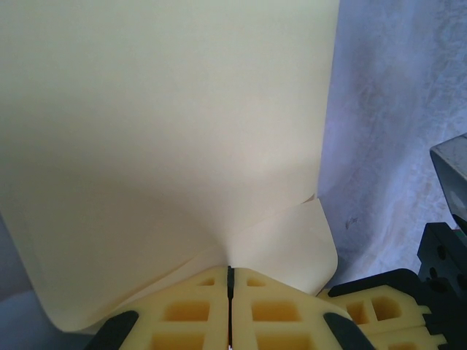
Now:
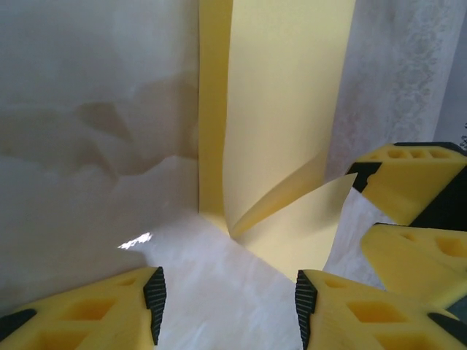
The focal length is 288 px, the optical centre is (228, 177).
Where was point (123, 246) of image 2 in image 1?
out of view
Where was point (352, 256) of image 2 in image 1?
[389, 250]
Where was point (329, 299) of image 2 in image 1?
on the gripper
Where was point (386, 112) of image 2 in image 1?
[423, 66]
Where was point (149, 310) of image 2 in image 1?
on the gripper
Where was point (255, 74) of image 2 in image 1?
[157, 103]
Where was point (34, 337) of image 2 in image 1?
on the gripper
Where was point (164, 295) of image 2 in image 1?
on the gripper
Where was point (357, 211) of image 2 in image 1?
[391, 202]
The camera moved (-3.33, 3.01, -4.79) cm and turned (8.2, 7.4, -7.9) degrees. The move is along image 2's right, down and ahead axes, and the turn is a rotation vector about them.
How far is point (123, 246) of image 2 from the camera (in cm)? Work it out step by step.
In image 1: out of view, so can't triangulate
Depth ≈ 8.5 cm
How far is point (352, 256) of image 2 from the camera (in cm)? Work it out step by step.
In image 1: (389, 250)
Lens distortion: small
With the camera's turn undone = (389, 250) rotated by (-8.2, -7.4, 7.9) degrees = (336, 309)
Disparity in y = 309 − 256 = 53 px
Pixels from centre = 309 − 177 = 132 px
Depth = (focal length × move down − pixels from centre × move ahead) / disparity = (288 × 3.01 − 132 × (-4.79)) / 53 = (866.88 − (-632.28)) / 53 = 1499.16 / 53 = 28.3 cm
